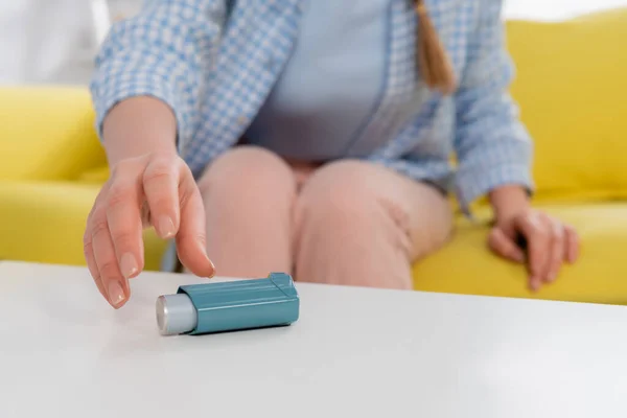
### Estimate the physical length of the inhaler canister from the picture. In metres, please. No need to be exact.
0.09

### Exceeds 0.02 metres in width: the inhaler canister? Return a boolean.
true

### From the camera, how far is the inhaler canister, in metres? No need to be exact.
0.68

